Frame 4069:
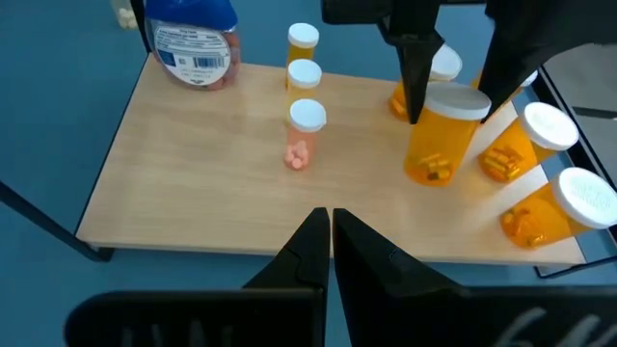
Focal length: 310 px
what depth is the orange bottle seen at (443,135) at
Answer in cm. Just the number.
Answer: 20.9
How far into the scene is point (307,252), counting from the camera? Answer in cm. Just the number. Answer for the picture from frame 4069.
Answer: 7.3
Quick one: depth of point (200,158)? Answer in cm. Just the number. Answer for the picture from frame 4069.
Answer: 26.1
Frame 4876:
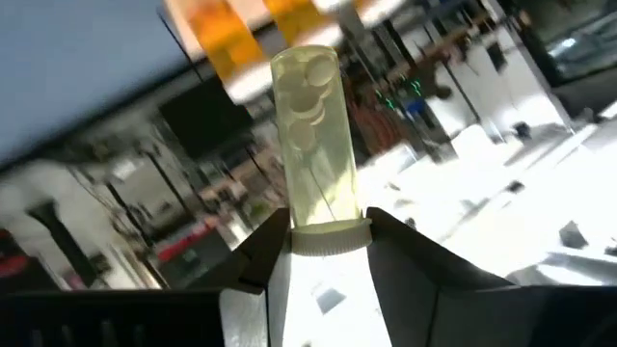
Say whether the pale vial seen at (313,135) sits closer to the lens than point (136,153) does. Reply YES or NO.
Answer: YES
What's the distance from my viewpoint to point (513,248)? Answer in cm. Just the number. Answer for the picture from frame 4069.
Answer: 26.1
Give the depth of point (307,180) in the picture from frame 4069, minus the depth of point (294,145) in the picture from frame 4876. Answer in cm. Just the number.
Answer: 17.0
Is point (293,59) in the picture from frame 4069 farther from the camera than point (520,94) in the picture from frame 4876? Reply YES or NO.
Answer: NO
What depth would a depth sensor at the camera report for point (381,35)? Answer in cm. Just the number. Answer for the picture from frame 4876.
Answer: 331.4
